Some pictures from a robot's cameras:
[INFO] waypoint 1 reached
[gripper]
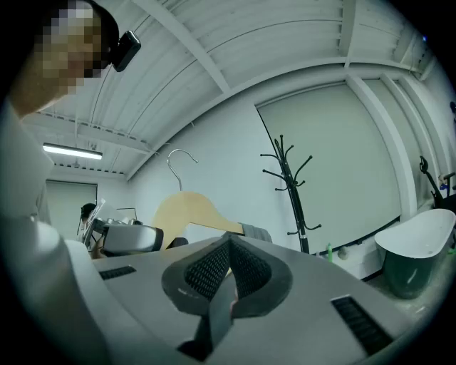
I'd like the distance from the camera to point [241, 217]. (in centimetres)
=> Approximately 112.5 centimetres.
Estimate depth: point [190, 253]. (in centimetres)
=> It's roughly 7.2 centimetres from the lens.
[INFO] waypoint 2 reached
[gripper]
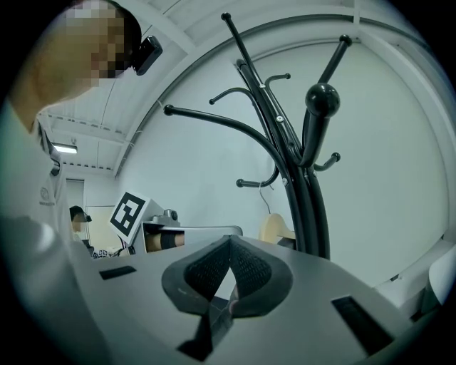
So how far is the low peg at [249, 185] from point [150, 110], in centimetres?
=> About 174.6 centimetres apart.
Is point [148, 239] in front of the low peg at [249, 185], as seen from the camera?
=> yep
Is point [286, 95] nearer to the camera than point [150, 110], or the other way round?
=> Point [286, 95], it seems.
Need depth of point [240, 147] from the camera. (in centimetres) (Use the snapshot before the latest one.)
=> That's 119.1 centimetres.
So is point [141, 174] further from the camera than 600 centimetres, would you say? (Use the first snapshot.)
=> nope
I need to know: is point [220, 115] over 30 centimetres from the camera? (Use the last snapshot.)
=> yep
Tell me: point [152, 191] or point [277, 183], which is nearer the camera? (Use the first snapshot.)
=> Point [277, 183] is nearer the lens.
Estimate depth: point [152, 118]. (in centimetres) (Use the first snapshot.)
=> Estimated at 137.8 centimetres.
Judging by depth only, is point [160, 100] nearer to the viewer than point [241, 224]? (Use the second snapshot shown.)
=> nope
